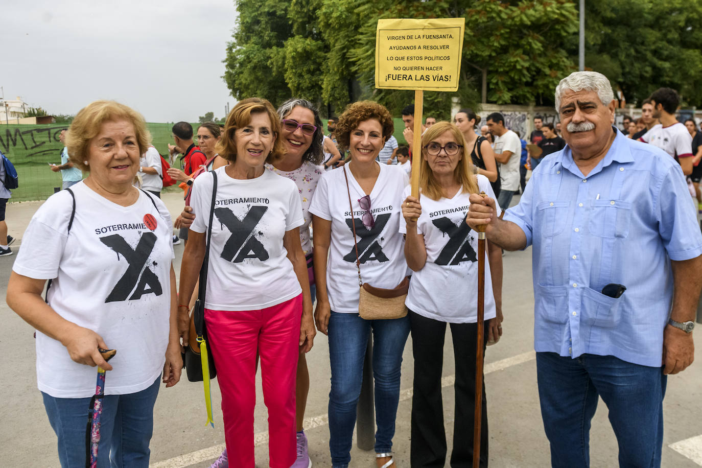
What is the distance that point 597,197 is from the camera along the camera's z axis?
7.32 feet

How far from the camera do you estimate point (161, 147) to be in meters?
17.3

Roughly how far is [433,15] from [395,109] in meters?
4.47

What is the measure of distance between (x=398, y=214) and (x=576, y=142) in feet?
3.20

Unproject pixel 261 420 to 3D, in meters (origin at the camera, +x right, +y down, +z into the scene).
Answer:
(-0.60, 1.24, 3.59)

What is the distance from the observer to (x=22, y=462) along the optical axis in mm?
3086

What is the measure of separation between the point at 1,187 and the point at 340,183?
279 inches

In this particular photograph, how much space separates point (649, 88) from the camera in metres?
28.0

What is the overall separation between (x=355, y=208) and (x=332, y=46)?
30.6 metres

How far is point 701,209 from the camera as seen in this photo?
871 cm

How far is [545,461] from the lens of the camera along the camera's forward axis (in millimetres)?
3119

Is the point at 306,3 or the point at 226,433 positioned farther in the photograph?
the point at 306,3

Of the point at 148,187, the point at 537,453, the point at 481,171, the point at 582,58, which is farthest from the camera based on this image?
the point at 582,58

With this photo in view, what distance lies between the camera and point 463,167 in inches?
114

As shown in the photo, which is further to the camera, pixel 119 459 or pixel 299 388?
pixel 299 388

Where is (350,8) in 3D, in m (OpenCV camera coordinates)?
(-0.04, -11.77, 28.25)

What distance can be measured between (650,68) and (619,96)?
631cm

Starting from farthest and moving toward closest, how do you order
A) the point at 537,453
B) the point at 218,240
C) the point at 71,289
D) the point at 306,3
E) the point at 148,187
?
1. the point at 306,3
2. the point at 148,187
3. the point at 537,453
4. the point at 218,240
5. the point at 71,289

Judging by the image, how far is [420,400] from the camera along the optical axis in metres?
2.89

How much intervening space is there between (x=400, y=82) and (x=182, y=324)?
1599mm

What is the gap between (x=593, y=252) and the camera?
7.25ft

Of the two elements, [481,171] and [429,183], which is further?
[481,171]

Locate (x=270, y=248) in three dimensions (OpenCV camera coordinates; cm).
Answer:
(-39, 7, 257)
